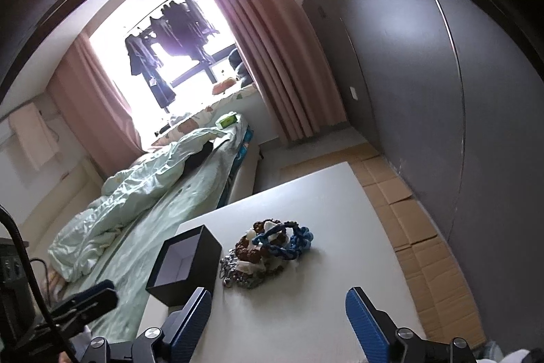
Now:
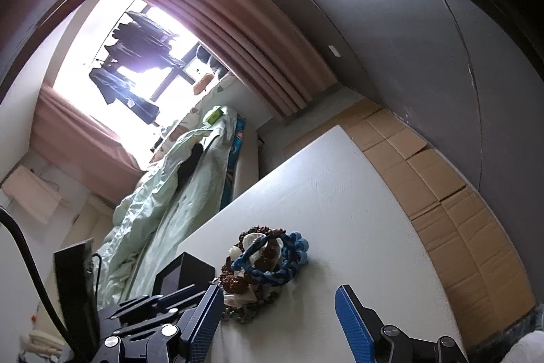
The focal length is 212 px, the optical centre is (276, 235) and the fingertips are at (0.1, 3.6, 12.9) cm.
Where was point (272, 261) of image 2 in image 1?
[283, 244]
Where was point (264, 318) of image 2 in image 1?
[268, 284]
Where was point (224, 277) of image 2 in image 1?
[240, 249]
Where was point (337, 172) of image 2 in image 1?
[341, 196]
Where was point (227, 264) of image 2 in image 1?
[243, 241]
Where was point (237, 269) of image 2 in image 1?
[255, 243]
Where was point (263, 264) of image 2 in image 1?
[276, 244]
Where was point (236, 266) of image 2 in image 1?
[255, 241]
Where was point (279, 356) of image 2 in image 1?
[280, 312]
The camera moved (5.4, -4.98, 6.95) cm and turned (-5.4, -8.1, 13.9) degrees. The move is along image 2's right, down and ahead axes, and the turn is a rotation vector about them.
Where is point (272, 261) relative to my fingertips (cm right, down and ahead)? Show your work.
Same point in image 1: (283, 244)
Lens distortion: small
With the camera's turn undone = (283, 244) rotated by (5.4, 8.1, -13.9) degrees = (313, 219)
Parallax in y = 219 − 261 = -42 px
Pixels from centre = 219 − 235 = -16 px
Depth = (focal length × move down − pixels from centre × move ahead) ÷ parallax = (212 × (-4.98) − (-16) × 6.95) ÷ (-42) = (-1055.76 − (-111.2)) ÷ (-42) = -944.56 ÷ (-42) = 22.5 cm
Right of the camera = (x − centre x) × depth ÷ focal length = (272 − 276) × 22.5 ÷ 212 = -0.4 cm
Down from the camera = (y − centre y) × depth ÷ focal length = (261 − 235) × 22.5 ÷ 212 = 2.8 cm
From the fingertips = (right, down, depth) − fingertips = (-0.4, 2.8, 22.5) − (0.1, 3.6, 12.9) = (-0.5, -0.8, 9.6) cm
Between the fingers? no
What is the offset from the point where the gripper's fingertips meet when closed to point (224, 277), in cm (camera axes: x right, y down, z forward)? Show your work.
Same point in image 1: (240, 249)
Lens distortion: small
With the camera's turn undone = (240, 249) rotated by (5.4, 8.1, -13.9) degrees = (272, 234)
Parallax in x = 272 − 224 = 48 px
Pixels from centre = 272 − 276 = -4 px
Depth = (focal length × move right − pixels from centre × move ahead) ÷ parallax = (212 × 5.4 − (-4) × 6.95) ÷ 48 = (1144.8 − (-27.8)) ÷ 48 = 1172.6 ÷ 48 = 24.4 cm
Right of the camera ≈ -6.3 cm
Down from the camera ≈ 5.1 cm
From the fingertips = (right, down, depth) − fingertips = (-6.3, 5.1, 24.4) − (0.1, 3.6, 12.9) = (-6.4, 1.5, 11.5) cm
Between the fingers? no
